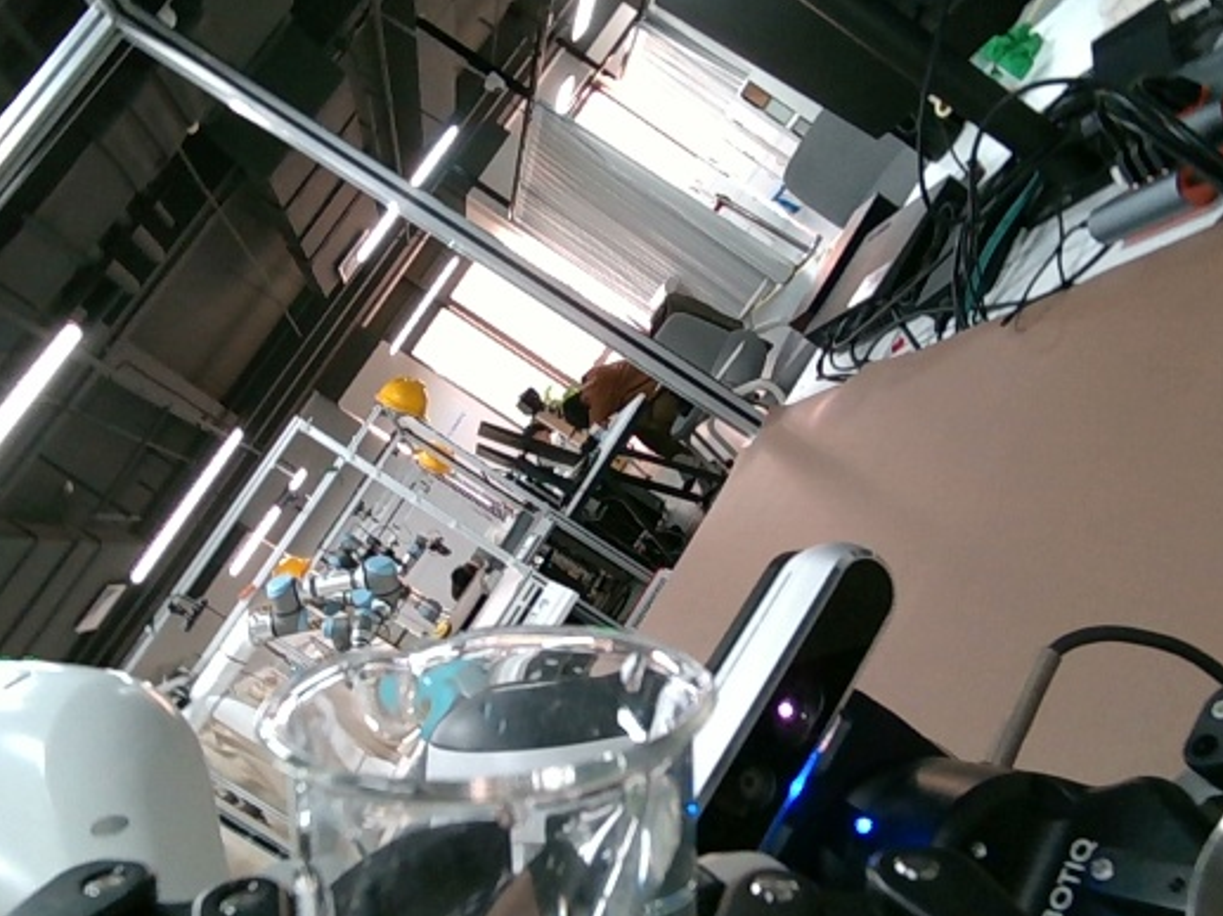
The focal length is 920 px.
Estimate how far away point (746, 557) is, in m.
1.077
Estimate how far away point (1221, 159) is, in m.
0.560
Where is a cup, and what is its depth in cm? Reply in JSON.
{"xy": [490, 817], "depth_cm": 9.4}
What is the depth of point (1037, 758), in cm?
44.1
